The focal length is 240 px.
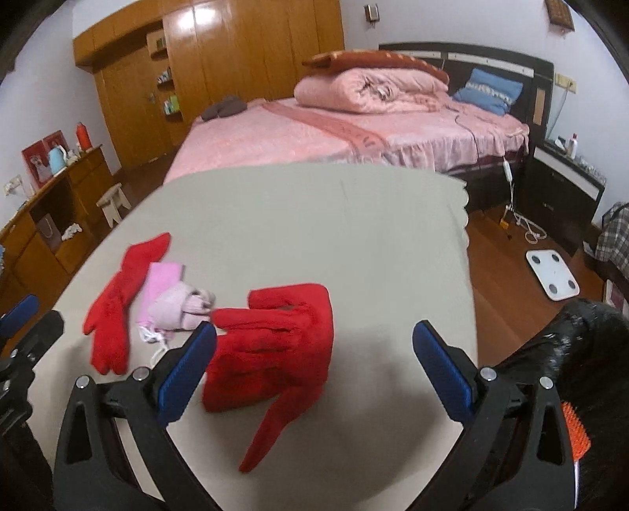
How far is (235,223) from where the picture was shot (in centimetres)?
29.2

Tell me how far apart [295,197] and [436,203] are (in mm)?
191

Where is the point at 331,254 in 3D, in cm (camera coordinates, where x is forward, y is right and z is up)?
(23.5, 1.5, 0.4)

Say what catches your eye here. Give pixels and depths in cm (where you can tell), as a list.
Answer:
- rolled pink quilt (365, 92): 86.8 cm
- black plastic bag (581, 353)
- white square bathroom scale (552, 275)
- pink cover (314, 133): 75.3 cm
- blue pillow (490, 92): 93.7 cm

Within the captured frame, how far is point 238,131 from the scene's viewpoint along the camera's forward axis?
0.940m

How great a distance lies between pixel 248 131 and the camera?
0.899m

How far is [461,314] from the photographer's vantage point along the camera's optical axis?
171 millimetres

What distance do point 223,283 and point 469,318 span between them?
0.742ft

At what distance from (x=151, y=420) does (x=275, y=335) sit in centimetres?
11.7

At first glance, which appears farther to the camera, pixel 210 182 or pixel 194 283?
pixel 210 182

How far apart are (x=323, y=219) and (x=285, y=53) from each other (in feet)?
10.614

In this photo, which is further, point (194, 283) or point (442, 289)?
point (194, 283)

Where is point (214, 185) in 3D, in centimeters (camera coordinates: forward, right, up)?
(37.8, -17.4, 12.5)

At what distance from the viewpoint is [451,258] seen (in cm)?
21.8

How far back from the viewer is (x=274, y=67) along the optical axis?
7.593 ft

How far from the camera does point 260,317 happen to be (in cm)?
16.5

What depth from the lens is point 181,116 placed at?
238.7 cm

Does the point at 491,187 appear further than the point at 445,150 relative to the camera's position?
Yes
